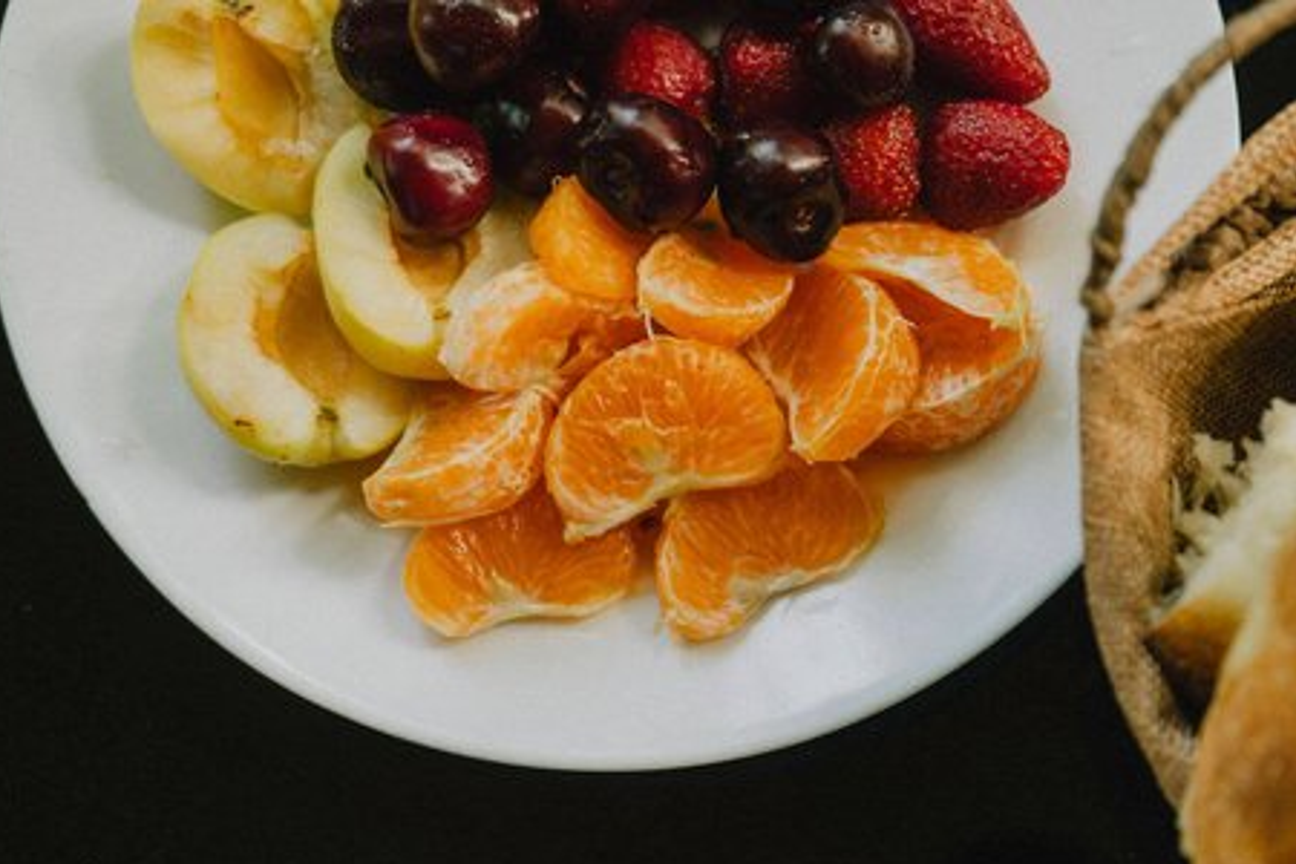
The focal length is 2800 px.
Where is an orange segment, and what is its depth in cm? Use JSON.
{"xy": [660, 430], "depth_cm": 58.5}
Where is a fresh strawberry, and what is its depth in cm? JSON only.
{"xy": [989, 162], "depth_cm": 59.9}
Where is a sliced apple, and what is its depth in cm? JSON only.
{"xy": [280, 352], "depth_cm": 60.7}
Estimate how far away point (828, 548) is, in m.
0.60
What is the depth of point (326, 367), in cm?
61.2
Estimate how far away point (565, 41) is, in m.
0.61
